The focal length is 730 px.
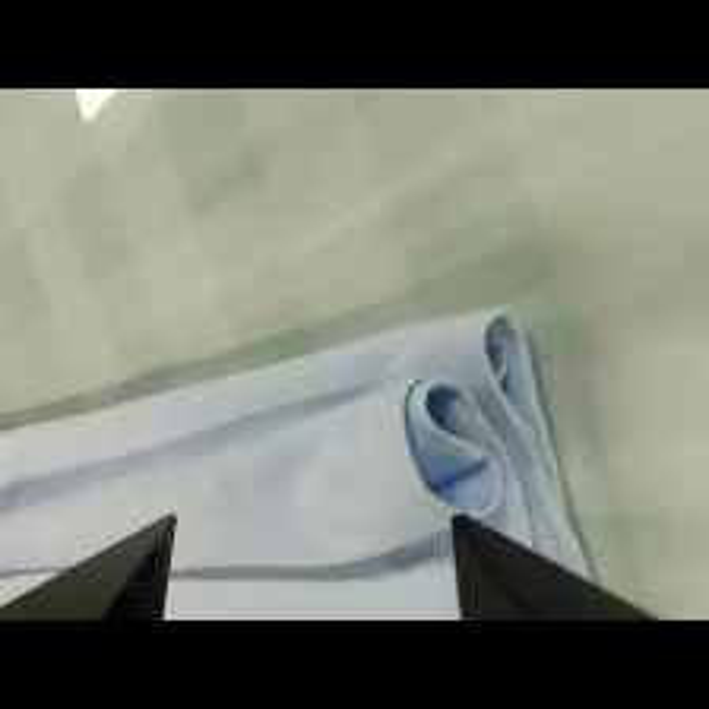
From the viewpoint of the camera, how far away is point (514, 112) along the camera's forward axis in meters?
0.178

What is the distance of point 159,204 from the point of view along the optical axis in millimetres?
277

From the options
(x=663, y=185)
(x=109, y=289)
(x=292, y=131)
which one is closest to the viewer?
(x=663, y=185)

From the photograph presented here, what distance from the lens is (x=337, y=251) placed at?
0.743 ft

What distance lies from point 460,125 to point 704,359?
0.272ft

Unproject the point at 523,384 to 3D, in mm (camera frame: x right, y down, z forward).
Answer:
(58, -2, 193)

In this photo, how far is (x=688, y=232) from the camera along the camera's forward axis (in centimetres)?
16.0

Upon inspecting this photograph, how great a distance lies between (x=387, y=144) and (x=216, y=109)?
70 mm

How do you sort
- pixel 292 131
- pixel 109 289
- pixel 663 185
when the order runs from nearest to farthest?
pixel 663 185 → pixel 292 131 → pixel 109 289

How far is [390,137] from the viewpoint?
203 mm

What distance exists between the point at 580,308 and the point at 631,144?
39 mm

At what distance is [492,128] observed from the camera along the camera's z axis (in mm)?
183

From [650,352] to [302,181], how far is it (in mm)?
115

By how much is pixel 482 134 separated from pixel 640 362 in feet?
0.227

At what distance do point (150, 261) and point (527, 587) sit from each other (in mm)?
201

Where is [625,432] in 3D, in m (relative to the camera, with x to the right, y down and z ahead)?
(0.079, 0.010, 0.182)

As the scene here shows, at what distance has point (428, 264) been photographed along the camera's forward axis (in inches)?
8.11

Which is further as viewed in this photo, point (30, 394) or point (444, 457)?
point (30, 394)

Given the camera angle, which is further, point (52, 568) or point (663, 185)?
point (52, 568)

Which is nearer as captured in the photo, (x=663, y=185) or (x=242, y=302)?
(x=663, y=185)

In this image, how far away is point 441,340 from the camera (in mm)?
201

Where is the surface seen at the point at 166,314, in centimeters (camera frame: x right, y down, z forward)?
(-5.7, -3.2, 29.3)

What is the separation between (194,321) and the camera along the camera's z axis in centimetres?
28.2
